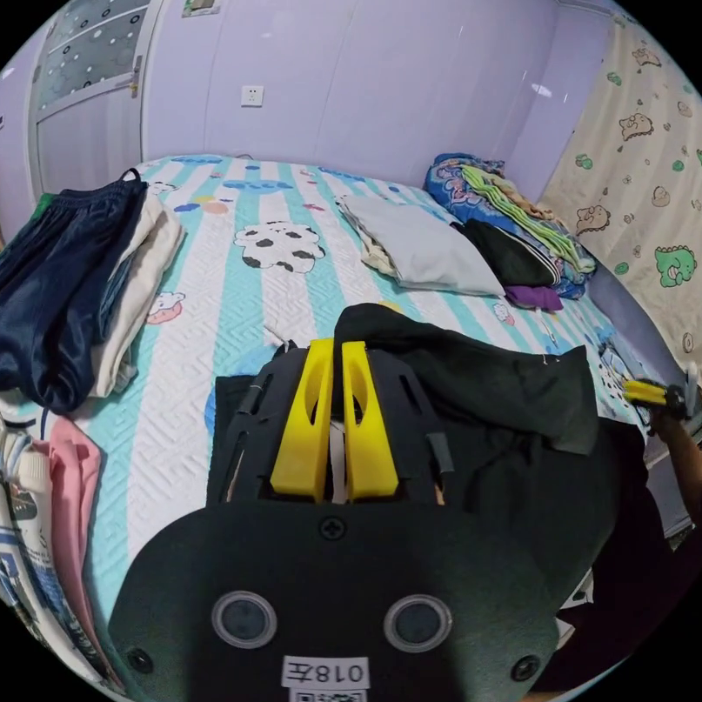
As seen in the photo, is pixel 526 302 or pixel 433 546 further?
pixel 526 302

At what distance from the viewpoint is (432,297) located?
51.2 cm

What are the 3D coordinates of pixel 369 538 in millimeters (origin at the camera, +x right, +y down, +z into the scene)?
(5, 43, 47)

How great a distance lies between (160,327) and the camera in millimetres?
268

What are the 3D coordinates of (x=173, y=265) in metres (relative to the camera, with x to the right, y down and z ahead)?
(-0.312, -0.148, 0.346)

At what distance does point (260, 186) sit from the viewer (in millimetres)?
695

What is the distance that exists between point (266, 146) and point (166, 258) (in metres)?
1.09

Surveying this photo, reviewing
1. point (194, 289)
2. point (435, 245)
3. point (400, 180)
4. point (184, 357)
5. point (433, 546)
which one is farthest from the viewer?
point (400, 180)

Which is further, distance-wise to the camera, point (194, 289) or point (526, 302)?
point (526, 302)

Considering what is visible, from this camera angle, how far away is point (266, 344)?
31.3 centimetres

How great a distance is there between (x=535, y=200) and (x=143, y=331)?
75.10 inches

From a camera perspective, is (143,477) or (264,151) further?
(264,151)

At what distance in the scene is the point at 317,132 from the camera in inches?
37.21

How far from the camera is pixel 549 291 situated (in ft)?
2.18

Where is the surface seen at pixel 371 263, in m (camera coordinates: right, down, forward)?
(0.045, -0.184, 0.493)

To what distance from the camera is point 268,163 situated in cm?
93.3

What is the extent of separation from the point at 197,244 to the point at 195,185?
0.45 metres

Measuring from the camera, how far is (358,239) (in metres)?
0.58

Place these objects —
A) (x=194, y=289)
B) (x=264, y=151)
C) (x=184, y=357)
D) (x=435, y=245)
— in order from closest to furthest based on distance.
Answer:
1. (x=184, y=357)
2. (x=194, y=289)
3. (x=435, y=245)
4. (x=264, y=151)

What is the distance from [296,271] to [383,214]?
0.32 metres

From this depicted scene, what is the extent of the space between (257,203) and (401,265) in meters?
0.46

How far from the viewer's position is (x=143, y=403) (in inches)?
8.12

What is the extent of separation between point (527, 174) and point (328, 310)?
1.80 metres
